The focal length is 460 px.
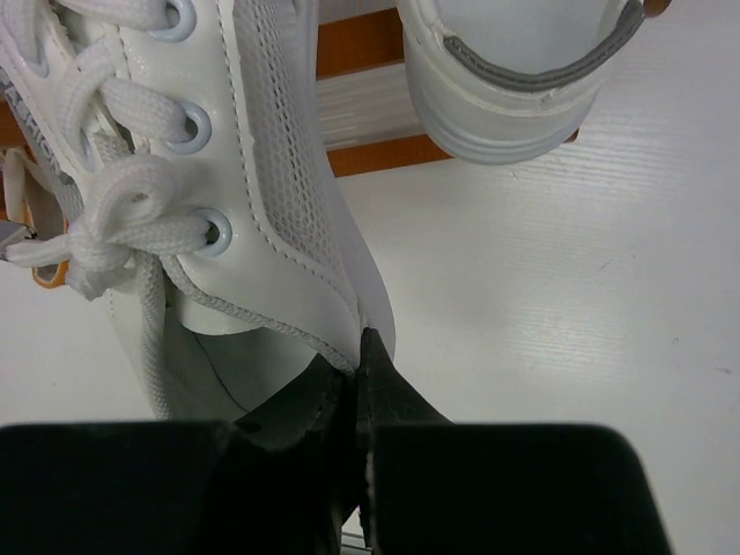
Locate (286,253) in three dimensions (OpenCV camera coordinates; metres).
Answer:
(-0.019, -0.006, 0.103)

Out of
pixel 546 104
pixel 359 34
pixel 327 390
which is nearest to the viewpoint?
pixel 327 390

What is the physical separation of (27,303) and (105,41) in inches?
17.76

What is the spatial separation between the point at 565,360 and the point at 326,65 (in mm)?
292

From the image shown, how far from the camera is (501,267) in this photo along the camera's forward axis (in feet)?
1.17

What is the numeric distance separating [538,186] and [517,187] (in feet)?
0.05

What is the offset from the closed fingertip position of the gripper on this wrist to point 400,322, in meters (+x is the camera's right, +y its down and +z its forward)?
(0.029, 0.015, 0.229)

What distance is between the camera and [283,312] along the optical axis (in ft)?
0.35

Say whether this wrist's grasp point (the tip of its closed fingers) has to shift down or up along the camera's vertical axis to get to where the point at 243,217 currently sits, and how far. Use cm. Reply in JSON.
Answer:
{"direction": "up", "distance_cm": 3.3}

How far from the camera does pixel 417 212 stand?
35.6cm

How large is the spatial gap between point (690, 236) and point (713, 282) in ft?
0.13

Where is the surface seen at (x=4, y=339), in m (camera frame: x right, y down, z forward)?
(-0.365, 0.058, 0.448)

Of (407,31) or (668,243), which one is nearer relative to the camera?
(407,31)

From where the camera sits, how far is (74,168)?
3.80 inches

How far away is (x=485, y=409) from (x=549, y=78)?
1.069ft

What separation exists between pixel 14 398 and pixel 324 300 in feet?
1.69

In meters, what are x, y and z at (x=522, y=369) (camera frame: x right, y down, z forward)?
(0.123, 0.073, 0.374)

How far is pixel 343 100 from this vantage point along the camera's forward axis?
1.122 feet

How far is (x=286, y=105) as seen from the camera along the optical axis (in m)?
0.10

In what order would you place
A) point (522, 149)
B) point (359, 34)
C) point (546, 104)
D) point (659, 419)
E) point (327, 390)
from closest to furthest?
1. point (327, 390)
2. point (546, 104)
3. point (522, 149)
4. point (359, 34)
5. point (659, 419)

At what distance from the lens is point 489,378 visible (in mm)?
380

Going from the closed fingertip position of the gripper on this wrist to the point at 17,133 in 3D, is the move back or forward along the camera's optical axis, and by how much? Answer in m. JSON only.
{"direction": "forward", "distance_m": 0.072}

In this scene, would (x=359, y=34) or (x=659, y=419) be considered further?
(x=659, y=419)

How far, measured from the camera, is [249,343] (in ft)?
0.46

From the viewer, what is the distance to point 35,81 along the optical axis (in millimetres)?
92

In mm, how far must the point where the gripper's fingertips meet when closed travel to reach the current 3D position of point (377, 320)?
10

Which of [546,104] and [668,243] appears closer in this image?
[546,104]
